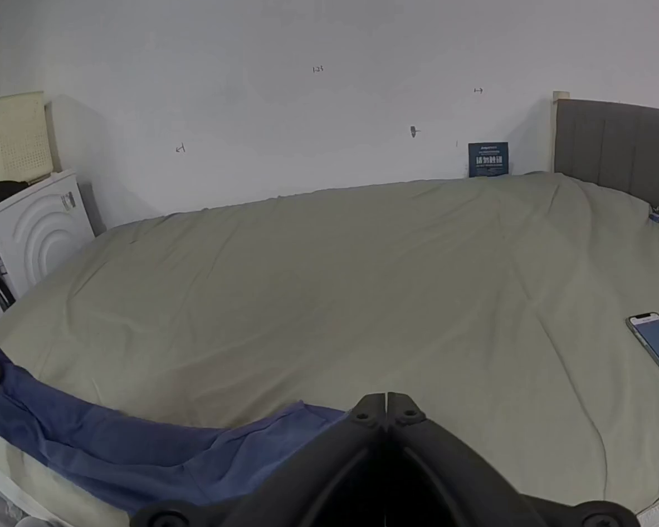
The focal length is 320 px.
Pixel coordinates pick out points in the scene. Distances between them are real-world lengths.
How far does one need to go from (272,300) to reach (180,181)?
3.518 feet

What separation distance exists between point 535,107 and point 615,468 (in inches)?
51.82

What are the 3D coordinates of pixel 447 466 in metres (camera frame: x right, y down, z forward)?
(0.026, 0.049, 0.062)

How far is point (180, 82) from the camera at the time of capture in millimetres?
1120

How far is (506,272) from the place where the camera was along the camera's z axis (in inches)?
18.79

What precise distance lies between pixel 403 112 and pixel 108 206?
59.36 inches

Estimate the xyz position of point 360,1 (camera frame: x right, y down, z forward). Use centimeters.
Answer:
(6.7, -97.9, 91.9)

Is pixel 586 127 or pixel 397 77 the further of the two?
pixel 397 77

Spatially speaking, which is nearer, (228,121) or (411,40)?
(411,40)

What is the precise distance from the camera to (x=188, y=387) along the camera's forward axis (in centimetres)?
38.5

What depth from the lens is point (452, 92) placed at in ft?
3.400

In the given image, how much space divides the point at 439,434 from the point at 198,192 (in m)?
1.451

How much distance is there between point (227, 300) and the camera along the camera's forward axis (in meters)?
0.565

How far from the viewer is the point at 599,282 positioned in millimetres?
389

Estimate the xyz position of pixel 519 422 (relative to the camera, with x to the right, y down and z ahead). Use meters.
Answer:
(0.185, 0.164, 0.252)

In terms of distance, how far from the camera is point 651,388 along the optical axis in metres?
0.213

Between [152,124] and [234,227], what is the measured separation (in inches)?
30.86

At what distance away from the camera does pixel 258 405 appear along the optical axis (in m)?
0.344

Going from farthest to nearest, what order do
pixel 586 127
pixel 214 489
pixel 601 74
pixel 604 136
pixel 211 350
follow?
1. pixel 601 74
2. pixel 586 127
3. pixel 604 136
4. pixel 211 350
5. pixel 214 489

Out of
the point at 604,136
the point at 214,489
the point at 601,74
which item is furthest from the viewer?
the point at 601,74

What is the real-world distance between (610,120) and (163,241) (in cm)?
144.7

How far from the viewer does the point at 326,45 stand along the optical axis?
3.329 feet
